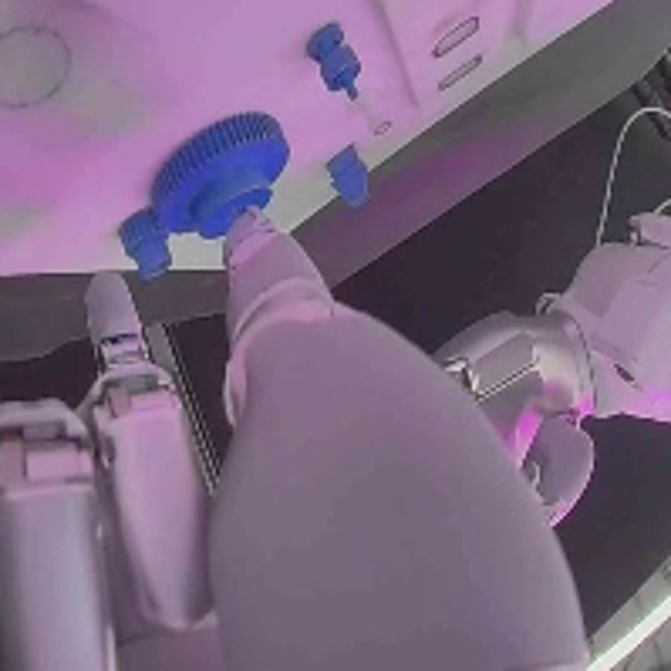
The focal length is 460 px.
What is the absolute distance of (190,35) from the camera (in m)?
0.11

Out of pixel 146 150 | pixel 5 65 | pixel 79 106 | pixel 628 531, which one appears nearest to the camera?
pixel 5 65

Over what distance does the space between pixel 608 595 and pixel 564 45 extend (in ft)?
4.55

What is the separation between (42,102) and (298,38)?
0.280 feet

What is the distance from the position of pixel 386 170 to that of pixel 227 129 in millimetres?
195

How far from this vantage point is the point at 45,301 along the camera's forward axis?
210 mm

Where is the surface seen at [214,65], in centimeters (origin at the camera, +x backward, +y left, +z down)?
(-13.1, 3.6, -6.9)

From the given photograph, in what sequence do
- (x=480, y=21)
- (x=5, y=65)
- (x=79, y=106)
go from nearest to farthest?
(x=5, y=65) < (x=79, y=106) < (x=480, y=21)

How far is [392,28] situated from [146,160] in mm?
99

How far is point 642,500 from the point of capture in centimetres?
118.9

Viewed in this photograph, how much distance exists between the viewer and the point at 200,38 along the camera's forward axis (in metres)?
0.12

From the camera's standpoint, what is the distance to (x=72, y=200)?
145 millimetres

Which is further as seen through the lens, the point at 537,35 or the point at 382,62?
the point at 537,35

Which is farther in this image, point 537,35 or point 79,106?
point 537,35

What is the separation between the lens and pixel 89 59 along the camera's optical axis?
9.7 centimetres

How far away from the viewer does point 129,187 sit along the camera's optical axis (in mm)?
162

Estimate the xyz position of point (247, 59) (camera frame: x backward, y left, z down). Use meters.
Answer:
(-0.138, 0.026, -0.073)

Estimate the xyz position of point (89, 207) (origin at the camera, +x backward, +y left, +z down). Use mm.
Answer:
(-156, 94, -41)

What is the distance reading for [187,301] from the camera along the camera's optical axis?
0.37 metres

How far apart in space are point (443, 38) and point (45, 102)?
0.16 meters

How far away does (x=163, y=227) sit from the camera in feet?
0.59

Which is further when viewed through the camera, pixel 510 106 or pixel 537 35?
pixel 510 106

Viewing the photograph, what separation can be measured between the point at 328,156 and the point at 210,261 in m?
0.10
